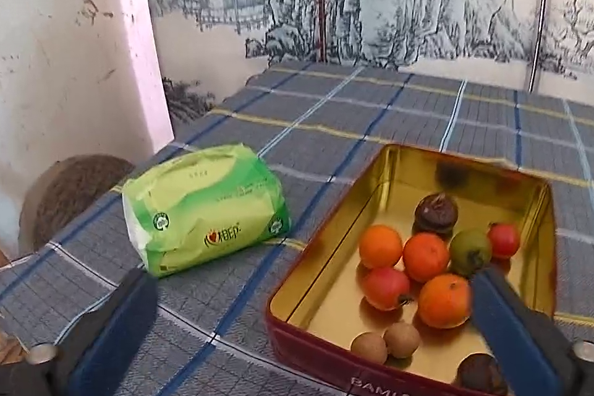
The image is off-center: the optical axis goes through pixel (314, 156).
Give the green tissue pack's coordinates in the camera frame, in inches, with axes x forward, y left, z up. [11.8, 3.6, -1.4]
